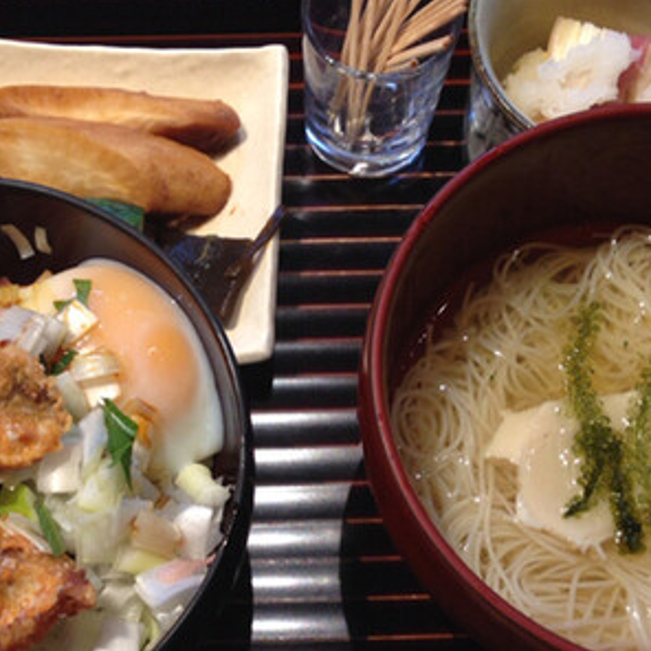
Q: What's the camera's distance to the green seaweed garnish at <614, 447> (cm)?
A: 33.5 centimetres.
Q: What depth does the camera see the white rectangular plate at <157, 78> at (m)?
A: 0.421 metres.
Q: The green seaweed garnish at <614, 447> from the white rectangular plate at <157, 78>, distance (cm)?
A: 18.0 centimetres.
